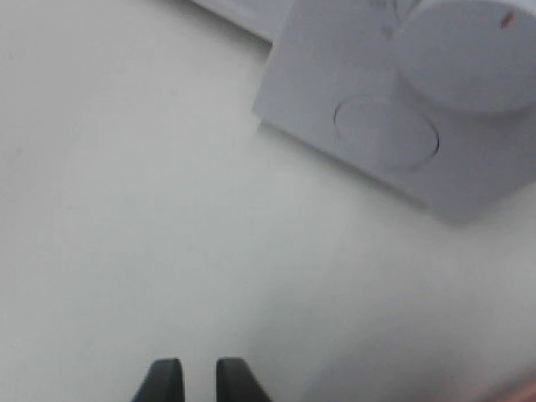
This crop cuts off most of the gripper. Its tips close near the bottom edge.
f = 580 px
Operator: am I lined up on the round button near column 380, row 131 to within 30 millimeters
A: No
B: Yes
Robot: A
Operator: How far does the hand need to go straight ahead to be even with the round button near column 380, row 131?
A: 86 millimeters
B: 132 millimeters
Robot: A
